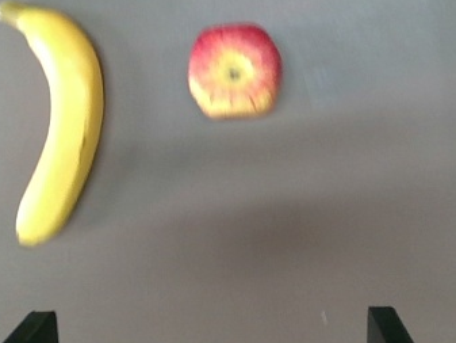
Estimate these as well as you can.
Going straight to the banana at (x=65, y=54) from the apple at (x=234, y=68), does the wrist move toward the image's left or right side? Left.
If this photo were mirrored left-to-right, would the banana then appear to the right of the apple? Yes.
